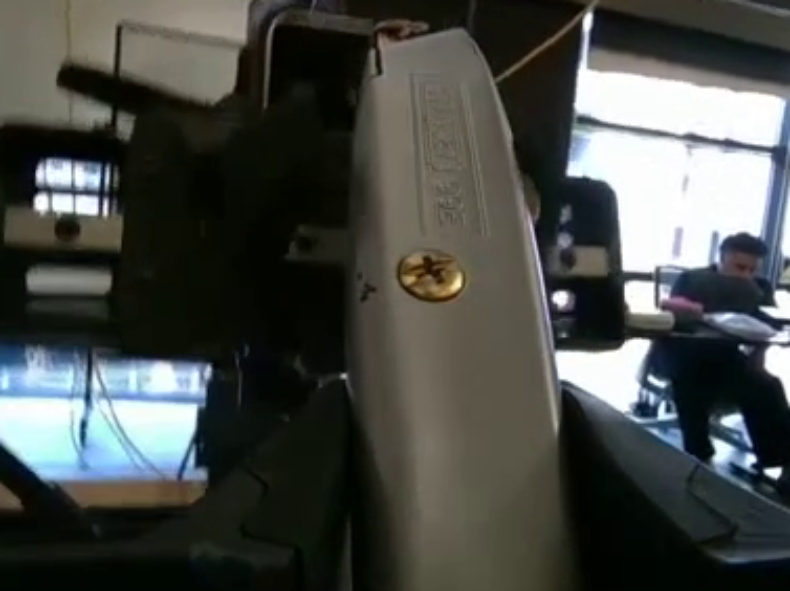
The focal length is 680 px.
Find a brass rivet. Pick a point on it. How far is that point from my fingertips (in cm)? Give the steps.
Where the fingertips would meet: at (457, 413), depth ≈ 10.9 cm
Brass rivet: at (430, 277), depth ≈ 9.9 cm
Forward = object depth − fingertip depth = 9.9 − 10.9 = -1.0 cm
Right of the fingertips ≈ -0.5 cm
Down from the fingertips ≈ -2.1 cm
Total distance = √(forward² + right² + down²) = √((-1.0)² + (-0.5)² + (-2.1)²) = 2.4 cm
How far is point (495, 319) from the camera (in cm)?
9.5
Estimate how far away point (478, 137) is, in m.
0.11
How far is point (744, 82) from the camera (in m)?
3.62
